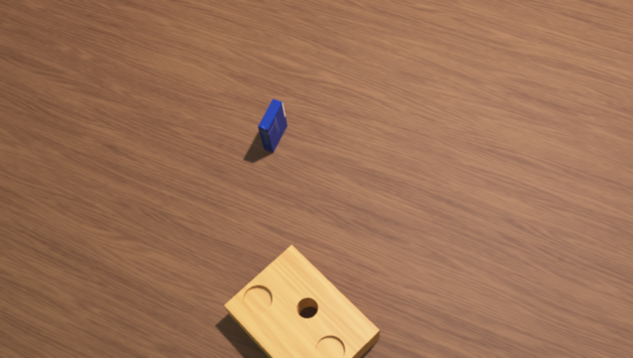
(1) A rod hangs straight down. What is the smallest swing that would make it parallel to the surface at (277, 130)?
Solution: Approx. 0 deg
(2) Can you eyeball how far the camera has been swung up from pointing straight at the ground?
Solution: Approx. 28 deg
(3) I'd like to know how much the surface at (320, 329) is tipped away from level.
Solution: Approx. 0 deg
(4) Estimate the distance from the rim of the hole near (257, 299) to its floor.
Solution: Approx. 0.006 meters
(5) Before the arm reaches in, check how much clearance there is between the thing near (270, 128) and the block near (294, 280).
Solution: Approx. 0.158 meters
